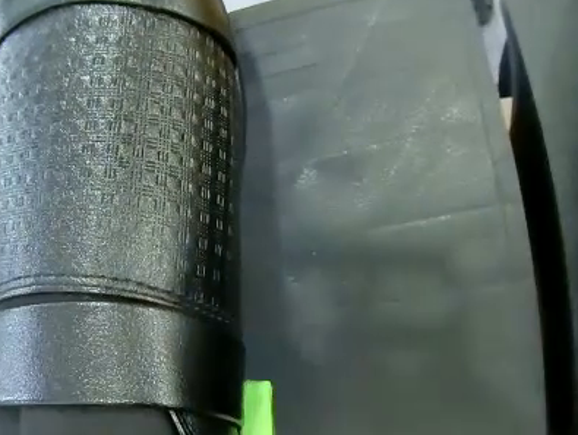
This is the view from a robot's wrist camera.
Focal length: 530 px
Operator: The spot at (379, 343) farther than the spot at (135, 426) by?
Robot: 13.7cm more distance.
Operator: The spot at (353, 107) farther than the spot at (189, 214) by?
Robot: 11.2cm more distance.
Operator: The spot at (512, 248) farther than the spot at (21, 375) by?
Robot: 12.5cm more distance.
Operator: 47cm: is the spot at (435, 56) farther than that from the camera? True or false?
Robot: False
